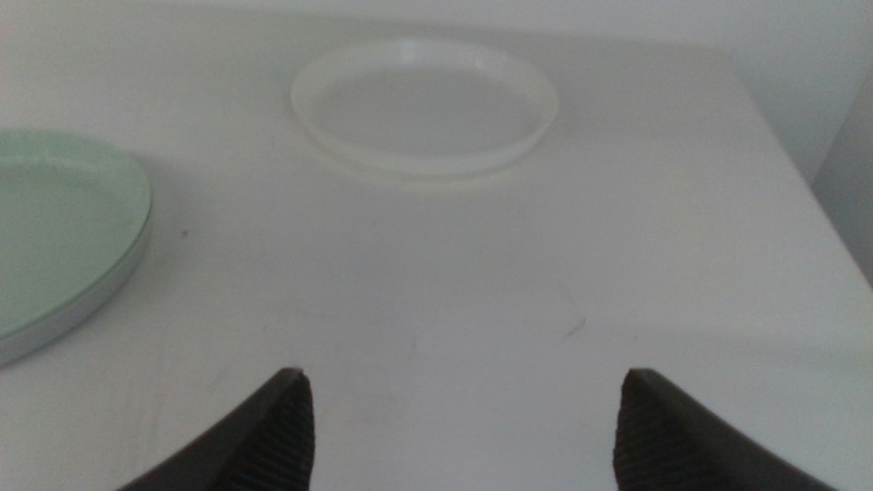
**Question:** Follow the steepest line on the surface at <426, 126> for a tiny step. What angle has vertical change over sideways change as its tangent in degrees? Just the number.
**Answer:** 1

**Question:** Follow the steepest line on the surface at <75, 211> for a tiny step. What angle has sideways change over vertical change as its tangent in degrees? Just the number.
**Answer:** 90

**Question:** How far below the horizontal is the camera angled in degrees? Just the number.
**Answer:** 41

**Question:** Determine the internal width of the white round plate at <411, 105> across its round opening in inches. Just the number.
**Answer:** 7

